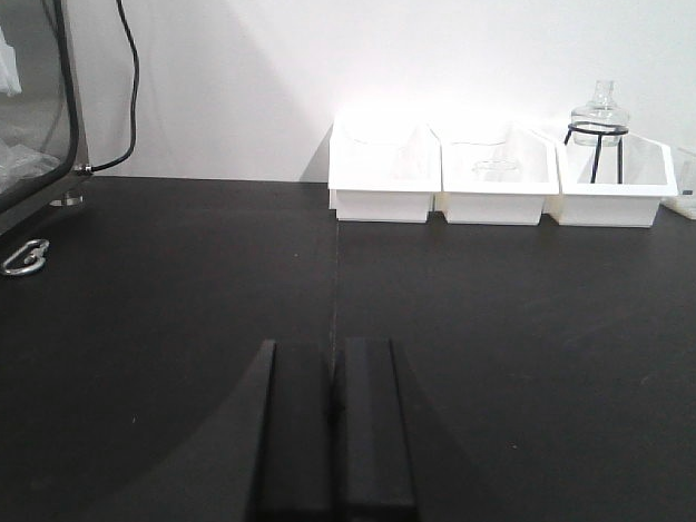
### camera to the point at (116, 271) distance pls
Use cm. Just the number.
59.8

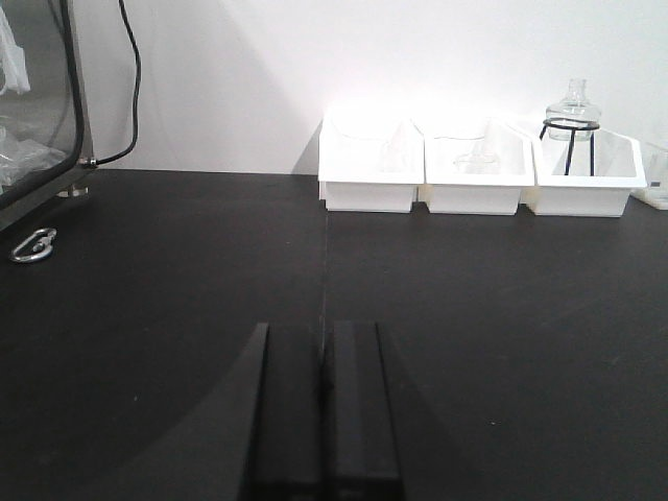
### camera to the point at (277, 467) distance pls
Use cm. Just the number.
7.5

